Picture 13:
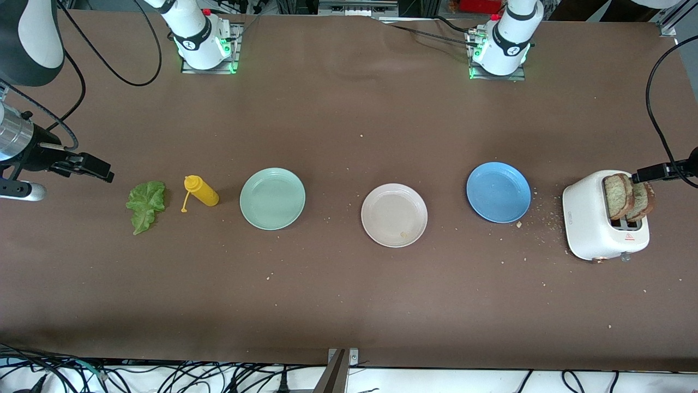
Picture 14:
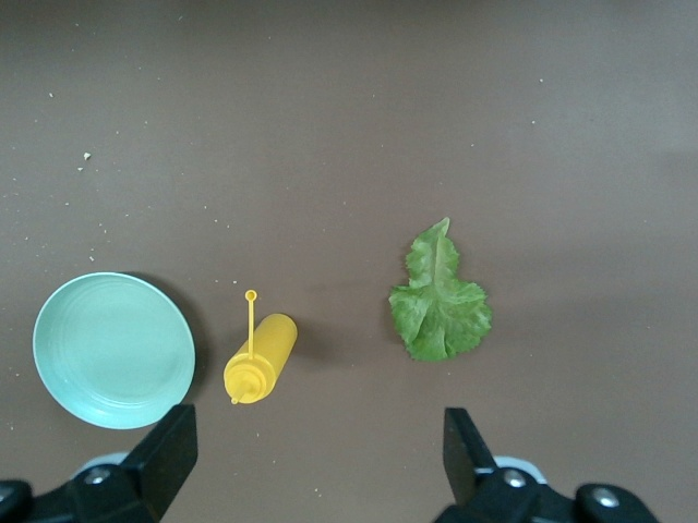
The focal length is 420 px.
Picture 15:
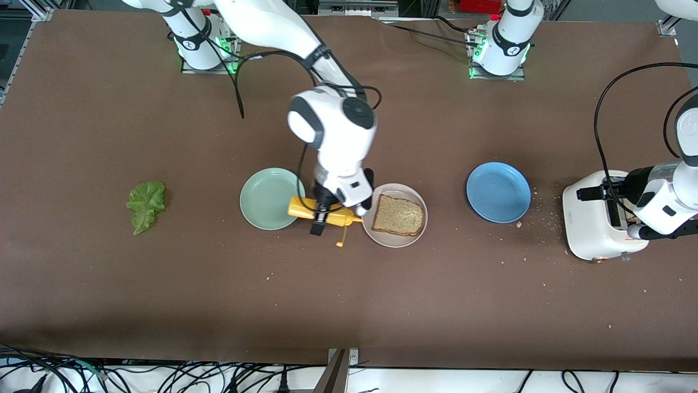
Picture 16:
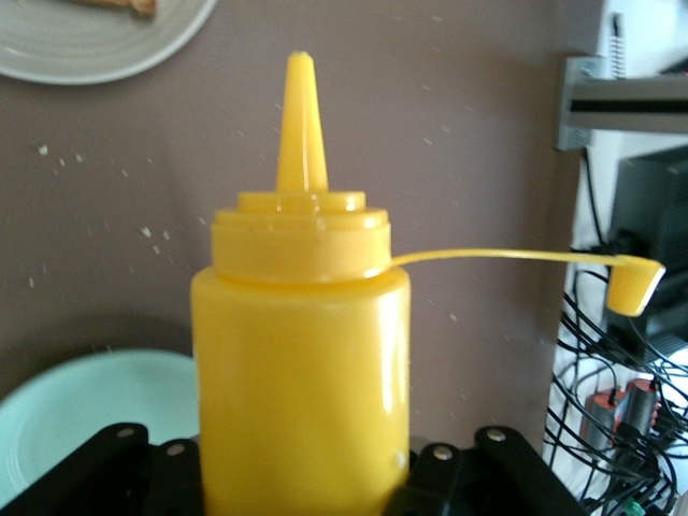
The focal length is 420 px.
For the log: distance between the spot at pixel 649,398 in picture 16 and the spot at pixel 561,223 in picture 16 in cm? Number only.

35.1

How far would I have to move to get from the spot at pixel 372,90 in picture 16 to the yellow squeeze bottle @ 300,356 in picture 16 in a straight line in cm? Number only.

28.0

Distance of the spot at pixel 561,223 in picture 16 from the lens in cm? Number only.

43.4

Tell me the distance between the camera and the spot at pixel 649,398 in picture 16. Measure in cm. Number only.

58.9

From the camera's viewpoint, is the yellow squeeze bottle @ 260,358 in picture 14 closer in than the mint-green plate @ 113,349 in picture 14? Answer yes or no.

Yes

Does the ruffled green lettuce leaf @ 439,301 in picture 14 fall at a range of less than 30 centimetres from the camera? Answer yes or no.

No

